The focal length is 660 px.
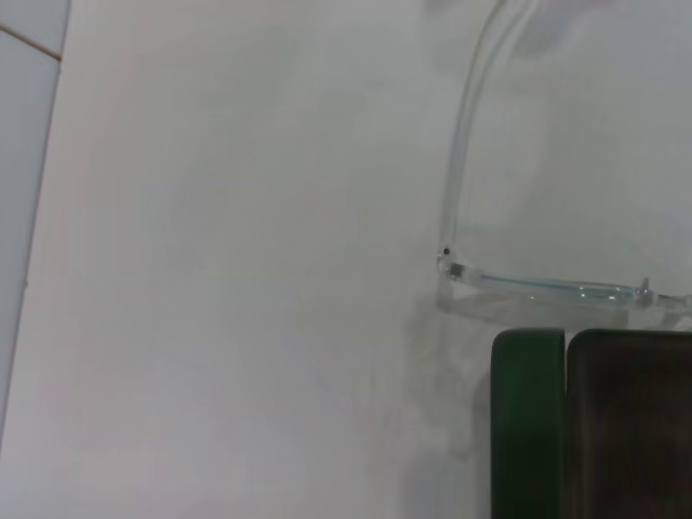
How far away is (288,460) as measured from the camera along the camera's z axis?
0.293m

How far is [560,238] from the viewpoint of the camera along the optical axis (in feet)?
0.844

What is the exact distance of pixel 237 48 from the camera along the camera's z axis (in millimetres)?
354

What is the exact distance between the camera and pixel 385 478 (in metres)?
0.271

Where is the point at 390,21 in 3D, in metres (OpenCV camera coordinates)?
(0.025, -0.114, 0.313)

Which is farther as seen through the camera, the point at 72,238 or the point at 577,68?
the point at 72,238

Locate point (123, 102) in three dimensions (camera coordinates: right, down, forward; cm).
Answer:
(-12.5, -9.3, 38.6)

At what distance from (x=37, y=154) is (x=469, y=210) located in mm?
265

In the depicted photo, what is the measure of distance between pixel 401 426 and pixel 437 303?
5.3 centimetres

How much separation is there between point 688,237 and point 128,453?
0.270 metres

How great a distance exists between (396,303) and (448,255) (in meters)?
0.030

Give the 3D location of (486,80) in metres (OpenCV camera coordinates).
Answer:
(0.063, -0.078, 0.285)

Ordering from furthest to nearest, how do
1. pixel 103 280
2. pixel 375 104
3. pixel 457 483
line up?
1. pixel 103 280
2. pixel 375 104
3. pixel 457 483

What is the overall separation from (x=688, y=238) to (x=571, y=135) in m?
0.059

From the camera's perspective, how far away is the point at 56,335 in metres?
0.369

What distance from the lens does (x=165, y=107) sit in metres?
0.369

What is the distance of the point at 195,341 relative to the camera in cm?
32.7

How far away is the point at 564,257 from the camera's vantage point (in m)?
0.255

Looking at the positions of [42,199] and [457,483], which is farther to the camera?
[42,199]

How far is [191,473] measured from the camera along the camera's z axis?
1.029 feet

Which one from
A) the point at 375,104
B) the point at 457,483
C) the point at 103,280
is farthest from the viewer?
the point at 103,280

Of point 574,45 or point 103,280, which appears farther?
point 103,280
